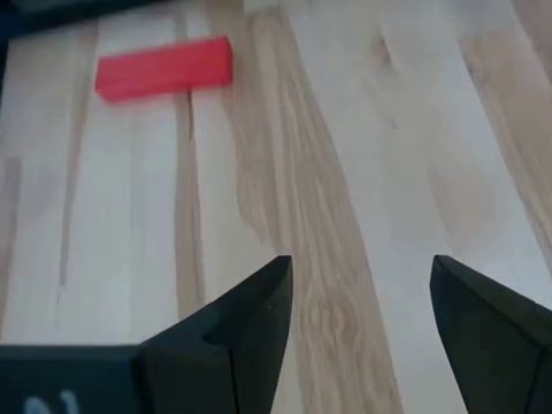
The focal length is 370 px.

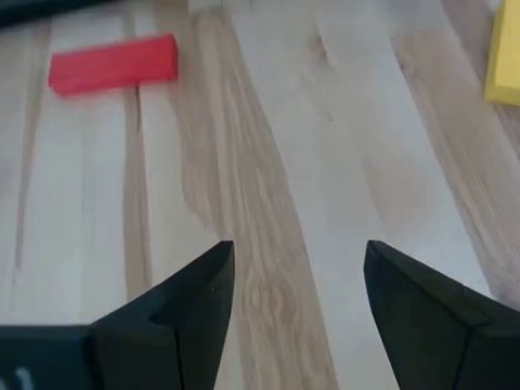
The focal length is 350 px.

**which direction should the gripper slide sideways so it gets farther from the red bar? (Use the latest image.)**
right

